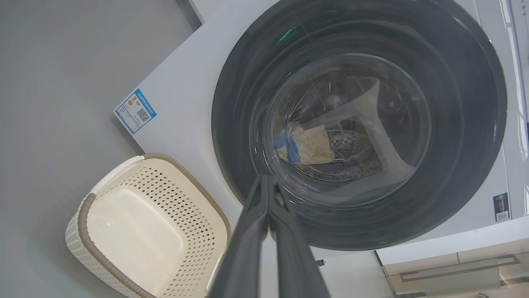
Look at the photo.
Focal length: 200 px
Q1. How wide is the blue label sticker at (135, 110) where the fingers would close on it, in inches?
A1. About 2.2 inches.

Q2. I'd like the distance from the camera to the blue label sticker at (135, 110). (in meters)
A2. About 0.379 meters.

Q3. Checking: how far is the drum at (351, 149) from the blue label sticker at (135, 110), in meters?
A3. About 0.405 meters.

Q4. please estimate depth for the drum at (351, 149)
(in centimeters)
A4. About 35.4 centimeters.

